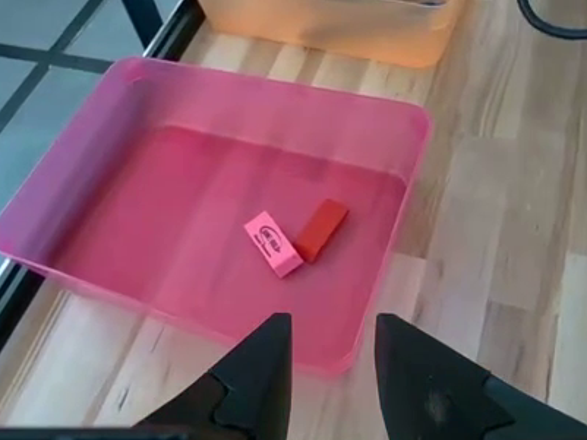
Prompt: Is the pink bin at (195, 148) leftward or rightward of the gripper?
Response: left

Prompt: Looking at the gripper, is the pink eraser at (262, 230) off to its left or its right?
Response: left

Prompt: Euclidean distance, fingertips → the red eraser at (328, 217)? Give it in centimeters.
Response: 24.6

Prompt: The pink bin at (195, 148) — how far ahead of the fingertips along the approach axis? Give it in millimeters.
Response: 322

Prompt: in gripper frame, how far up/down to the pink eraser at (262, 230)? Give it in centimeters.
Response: down 4.7

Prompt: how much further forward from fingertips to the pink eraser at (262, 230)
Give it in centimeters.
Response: 24.0

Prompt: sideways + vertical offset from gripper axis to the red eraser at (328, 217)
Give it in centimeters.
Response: right 1.2 and down 3.7

